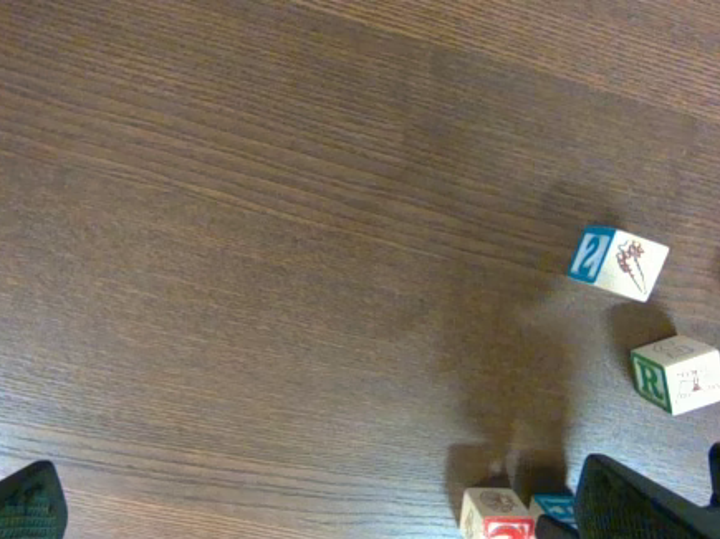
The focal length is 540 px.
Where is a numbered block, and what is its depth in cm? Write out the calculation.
Location: (618, 262)
Endpoints: (608, 290), (627, 234)
Span in pixels = √((627 − 608)² + (290 − 234)²) = 59 px
True span ≈ 2.9 cm
Distance from the camera = focal length × true span ÷ span in pixels = 540 × 2.9 ÷ 59 = 26.5 cm
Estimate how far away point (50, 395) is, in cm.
29.4
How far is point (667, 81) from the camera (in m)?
0.282
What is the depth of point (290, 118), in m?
0.275
